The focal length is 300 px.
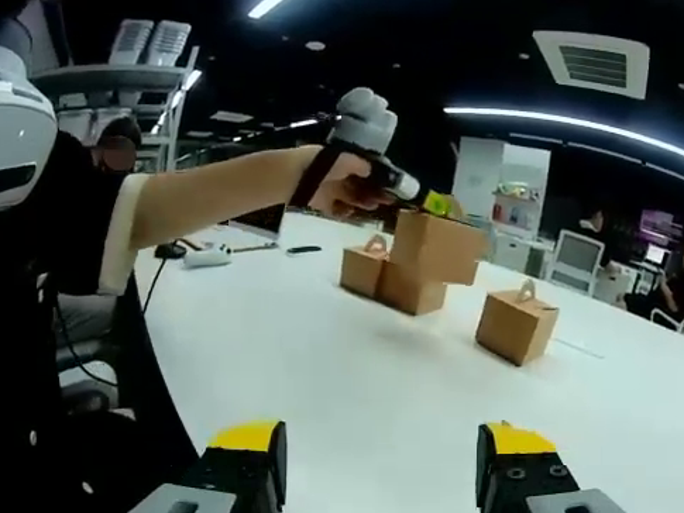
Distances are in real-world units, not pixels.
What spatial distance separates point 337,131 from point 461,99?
4267mm

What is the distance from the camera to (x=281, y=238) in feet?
3.508

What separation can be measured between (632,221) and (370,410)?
541.2 cm

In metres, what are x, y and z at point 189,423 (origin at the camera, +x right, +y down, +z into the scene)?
(-0.145, 0.145, 0.215)

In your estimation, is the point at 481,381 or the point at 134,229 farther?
the point at 481,381

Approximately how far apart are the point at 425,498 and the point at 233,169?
0.365 meters

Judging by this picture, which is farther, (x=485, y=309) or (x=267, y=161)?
(x=485, y=309)

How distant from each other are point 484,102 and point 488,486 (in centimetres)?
450.7

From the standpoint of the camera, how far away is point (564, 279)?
2.075 metres

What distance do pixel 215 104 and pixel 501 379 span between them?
6059 mm

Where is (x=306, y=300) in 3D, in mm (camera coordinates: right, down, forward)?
(-65, 79, 535)

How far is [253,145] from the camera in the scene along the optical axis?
19.010ft

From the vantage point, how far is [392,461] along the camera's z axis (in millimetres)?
203

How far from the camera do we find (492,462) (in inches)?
2.69

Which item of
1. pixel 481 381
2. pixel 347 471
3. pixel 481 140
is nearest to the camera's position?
pixel 347 471

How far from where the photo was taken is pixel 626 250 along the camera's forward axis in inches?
120.82

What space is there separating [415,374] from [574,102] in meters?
3.855

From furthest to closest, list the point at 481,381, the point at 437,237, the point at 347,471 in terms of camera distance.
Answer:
the point at 437,237, the point at 481,381, the point at 347,471

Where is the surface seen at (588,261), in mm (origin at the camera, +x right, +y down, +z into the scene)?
(2082, -17, 1904)

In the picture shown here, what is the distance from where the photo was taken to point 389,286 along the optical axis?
1.824 feet

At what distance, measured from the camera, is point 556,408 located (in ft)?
0.852

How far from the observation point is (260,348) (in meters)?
0.361

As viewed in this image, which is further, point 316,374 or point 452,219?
point 452,219
